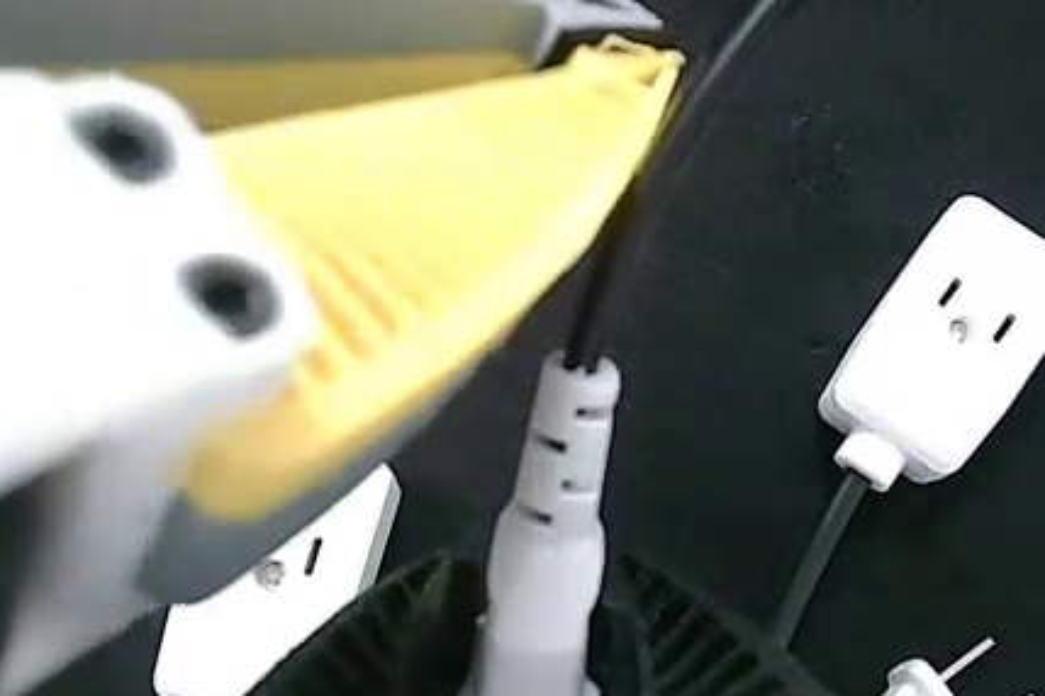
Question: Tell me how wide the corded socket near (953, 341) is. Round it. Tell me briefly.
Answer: A gripper closing on the corded socket near (953, 341) needs an opening of about 0.03 meters.

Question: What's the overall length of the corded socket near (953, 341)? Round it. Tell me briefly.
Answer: The longest visible dimension of the corded socket near (953, 341) is 0.06 meters.

